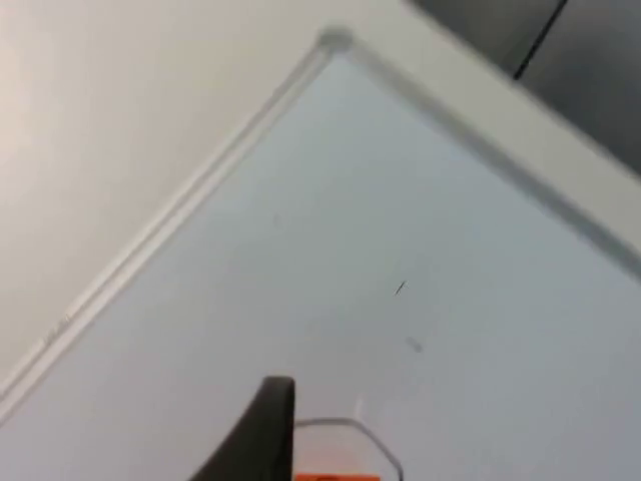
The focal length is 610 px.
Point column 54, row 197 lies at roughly 16.2in from the camera.
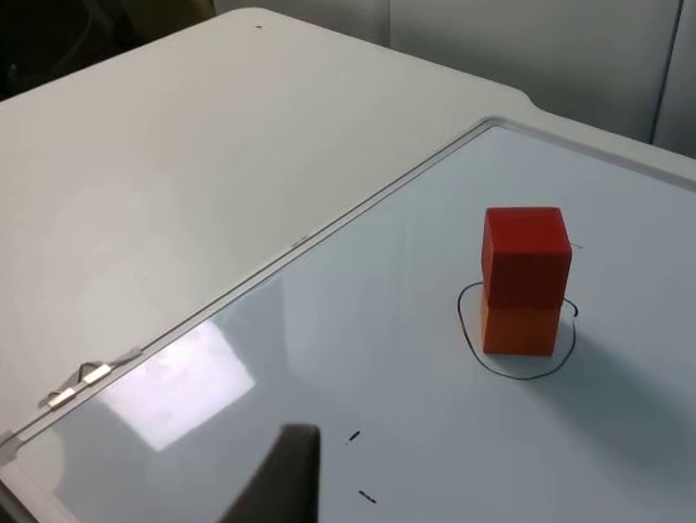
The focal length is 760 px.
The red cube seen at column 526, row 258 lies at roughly 19.3in from the camera.
